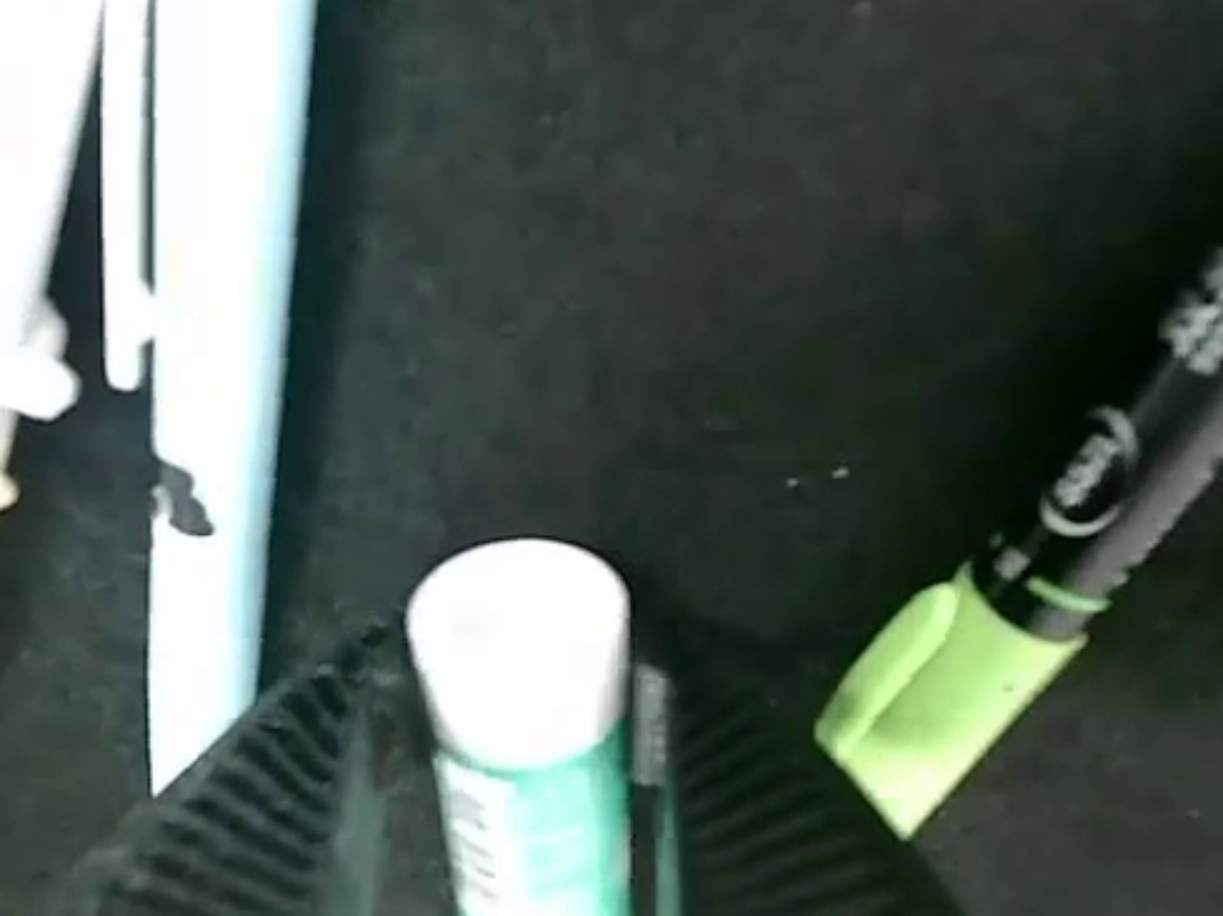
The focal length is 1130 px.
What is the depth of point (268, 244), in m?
0.10
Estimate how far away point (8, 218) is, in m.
0.10
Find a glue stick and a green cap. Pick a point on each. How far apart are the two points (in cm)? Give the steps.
Glue stick: at (521, 619), depth ≈ 11.6 cm
Green cap: at (949, 669), depth ≈ 11.1 cm
Offset in the image plane ≈ 4.2 cm
Depth offset = 11.6 - 11.1 = 0.5 cm
Total distance = √(offset in the image plane² + depth offset²) = √(4.2² + 0.5²) = 4.2 cm
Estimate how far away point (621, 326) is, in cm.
10.5
